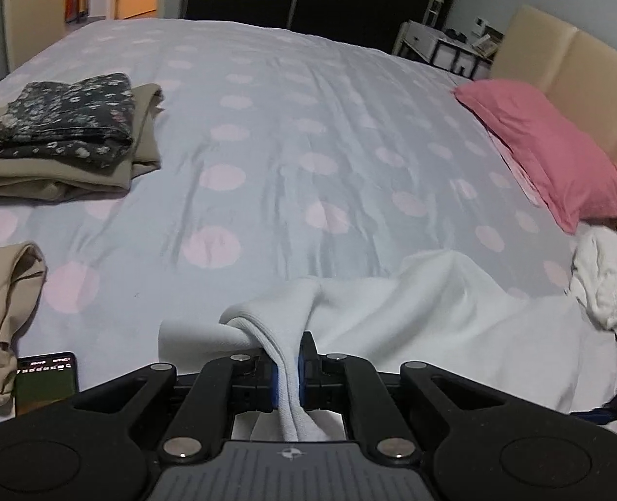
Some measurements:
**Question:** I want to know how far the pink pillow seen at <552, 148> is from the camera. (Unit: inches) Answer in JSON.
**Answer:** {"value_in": 33.2}

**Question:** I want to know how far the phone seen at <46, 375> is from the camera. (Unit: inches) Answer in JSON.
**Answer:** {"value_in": 10.7}

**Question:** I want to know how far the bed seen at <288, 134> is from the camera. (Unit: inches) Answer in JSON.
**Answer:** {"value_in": 27.3}

